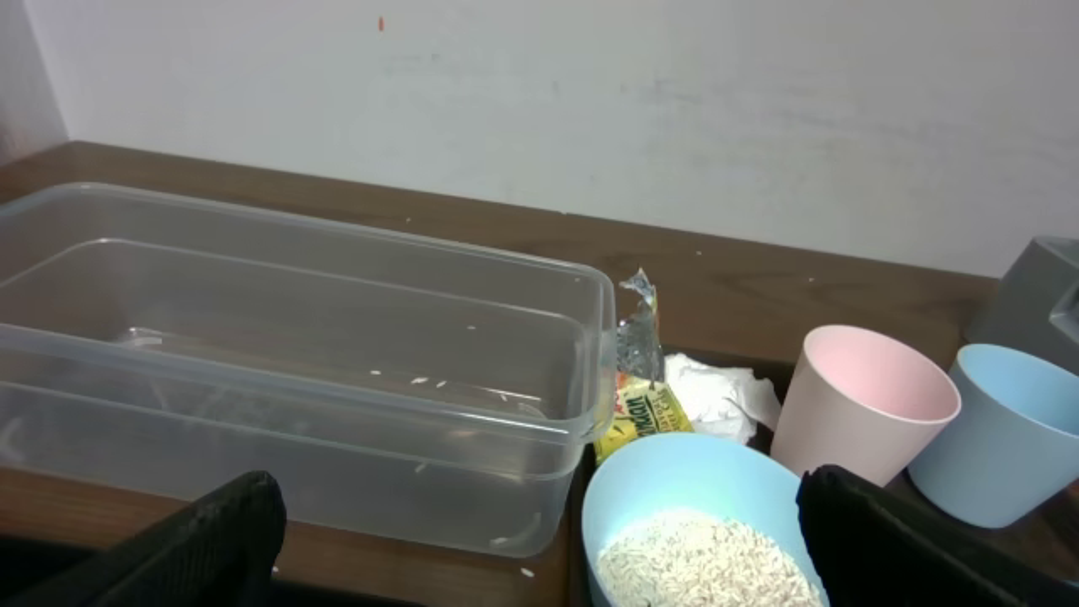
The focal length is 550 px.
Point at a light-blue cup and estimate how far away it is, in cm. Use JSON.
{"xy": [998, 462], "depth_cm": 27.9}
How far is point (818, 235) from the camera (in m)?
0.611
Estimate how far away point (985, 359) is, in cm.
31.2
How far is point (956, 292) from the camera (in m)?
0.582
